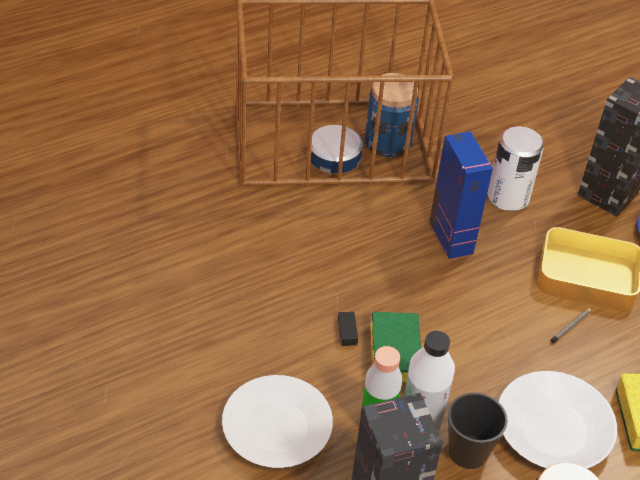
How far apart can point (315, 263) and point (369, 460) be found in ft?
1.465

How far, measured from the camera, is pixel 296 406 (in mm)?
1489

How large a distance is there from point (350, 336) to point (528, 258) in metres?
0.319

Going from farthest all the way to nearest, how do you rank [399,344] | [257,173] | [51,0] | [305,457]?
[51,0]
[257,173]
[399,344]
[305,457]

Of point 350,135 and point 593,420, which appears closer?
point 593,420

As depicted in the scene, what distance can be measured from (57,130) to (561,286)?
82.6cm

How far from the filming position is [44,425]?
4.764 feet

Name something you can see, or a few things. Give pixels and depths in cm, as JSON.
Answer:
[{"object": "can", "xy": [330, 149], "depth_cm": 178.7}, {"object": "plate", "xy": [277, 421], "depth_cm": 147.1}]

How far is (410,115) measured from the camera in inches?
66.63

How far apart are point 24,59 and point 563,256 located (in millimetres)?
959

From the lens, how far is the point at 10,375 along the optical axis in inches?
59.12

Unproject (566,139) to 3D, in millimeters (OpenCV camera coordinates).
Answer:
(406, -166, 1888)

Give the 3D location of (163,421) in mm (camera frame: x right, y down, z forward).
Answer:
(-200, 232, 1466)

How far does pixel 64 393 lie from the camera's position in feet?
4.879

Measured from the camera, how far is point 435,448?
4.088 ft

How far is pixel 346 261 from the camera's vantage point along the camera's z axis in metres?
1.674

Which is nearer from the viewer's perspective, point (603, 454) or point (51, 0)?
point (603, 454)

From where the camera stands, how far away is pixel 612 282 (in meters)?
1.671
